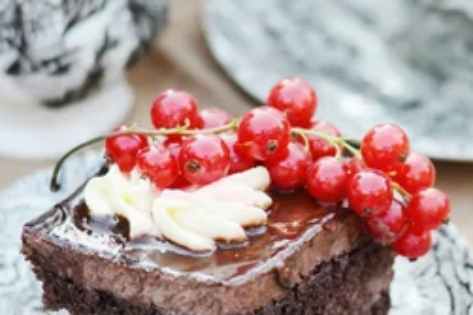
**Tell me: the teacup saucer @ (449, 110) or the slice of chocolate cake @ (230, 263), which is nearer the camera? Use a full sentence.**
Of the slice of chocolate cake @ (230, 263) and the teacup saucer @ (449, 110), the one nearer the lens is the slice of chocolate cake.

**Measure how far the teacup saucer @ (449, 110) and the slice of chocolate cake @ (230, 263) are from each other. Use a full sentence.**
The straight-line distance between the teacup saucer @ (449, 110) and the slice of chocolate cake @ (230, 263) is 13.8 cm.

